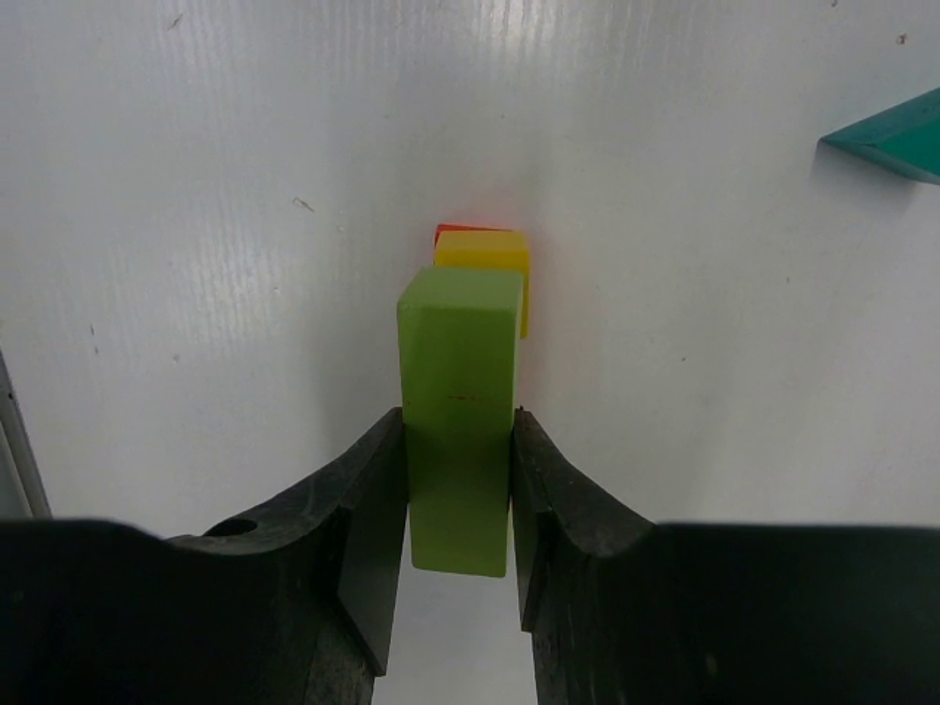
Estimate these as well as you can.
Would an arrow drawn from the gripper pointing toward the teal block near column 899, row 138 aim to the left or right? right
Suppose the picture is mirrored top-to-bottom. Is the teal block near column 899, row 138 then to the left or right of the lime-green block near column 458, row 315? right
